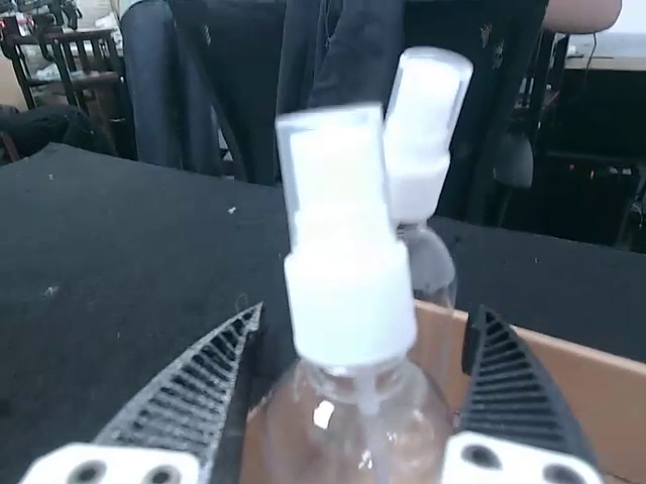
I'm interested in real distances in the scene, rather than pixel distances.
**Question:** Checking: how far is the spot at pixel (67, 33) from the spot at pixel (187, 270)?
**Answer:** 192.2 centimeters

**Question:** What is the depth value of the spot at pixel (633, 90)?
**Answer:** 127.3 centimeters

**Question:** Does the spot at pixel (139, 251) lie farther from the camera than the spot at pixel (478, 151)?
**Answer:** No

**Question:** Give me the range from the camera to the spot at pixel (187, 270).
**Answer:** 31.8 centimeters

**Question:** how far away is the spot at pixel (67, 33) from the camera in this shot
**Answer:** 180.6 centimeters

**Question:** Estimate how far from the lens the spot at pixel (39, 219) is.
**Answer:** 40.5 centimeters

